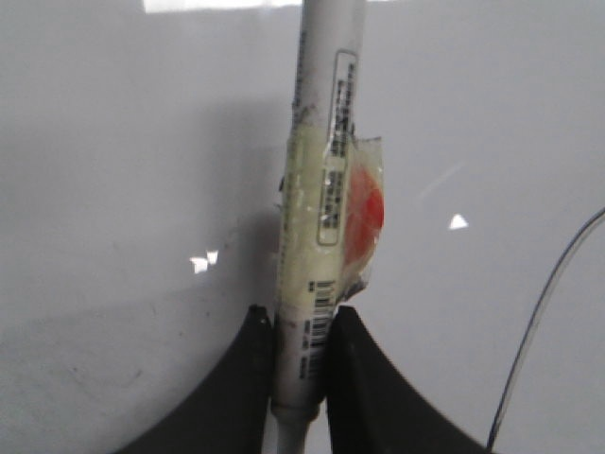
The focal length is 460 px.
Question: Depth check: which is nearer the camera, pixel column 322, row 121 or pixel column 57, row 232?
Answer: pixel column 322, row 121

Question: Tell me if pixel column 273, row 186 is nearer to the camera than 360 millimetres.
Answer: yes

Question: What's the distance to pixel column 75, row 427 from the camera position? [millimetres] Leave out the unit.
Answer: 140

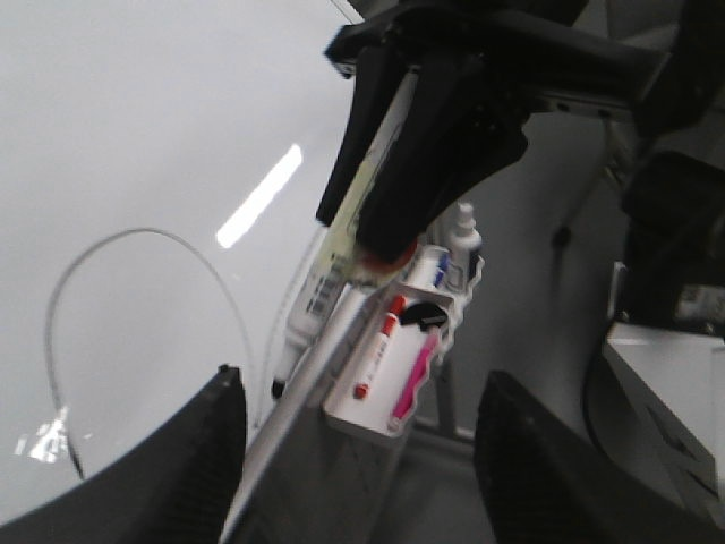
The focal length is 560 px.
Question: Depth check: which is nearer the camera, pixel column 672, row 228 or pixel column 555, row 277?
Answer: pixel column 672, row 228

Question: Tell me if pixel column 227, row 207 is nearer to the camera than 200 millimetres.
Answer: no

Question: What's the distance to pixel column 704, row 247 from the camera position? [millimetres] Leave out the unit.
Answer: 446

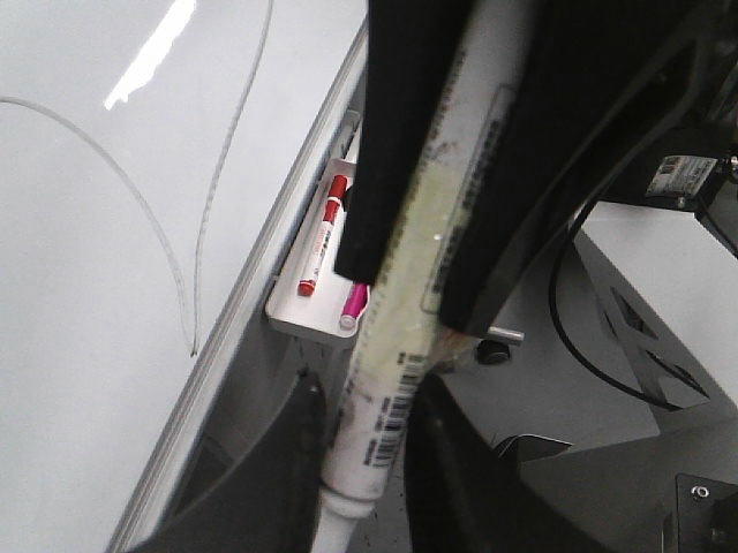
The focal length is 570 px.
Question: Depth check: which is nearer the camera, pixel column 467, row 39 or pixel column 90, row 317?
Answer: pixel column 467, row 39

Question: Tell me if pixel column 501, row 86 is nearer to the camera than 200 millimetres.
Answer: yes

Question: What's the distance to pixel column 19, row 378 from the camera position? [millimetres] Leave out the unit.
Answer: 259

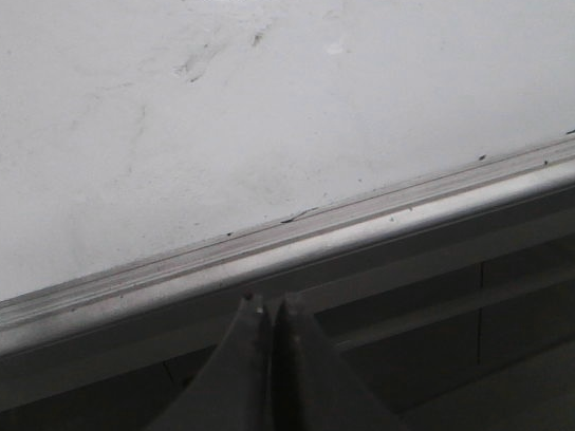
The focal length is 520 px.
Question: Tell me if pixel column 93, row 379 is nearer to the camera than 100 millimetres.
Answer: no

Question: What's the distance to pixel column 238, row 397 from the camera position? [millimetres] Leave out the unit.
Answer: 74

